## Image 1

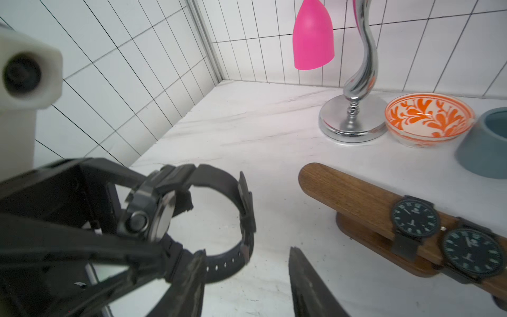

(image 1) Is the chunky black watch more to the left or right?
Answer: Right.
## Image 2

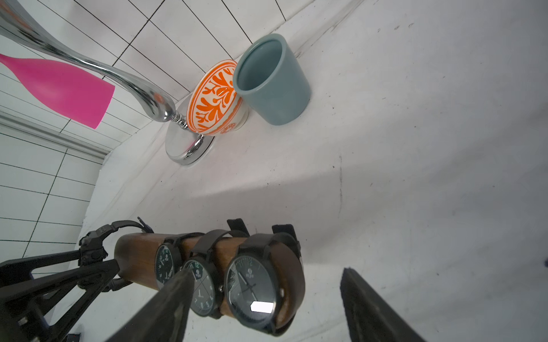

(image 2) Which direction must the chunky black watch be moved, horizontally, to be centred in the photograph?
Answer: Right.
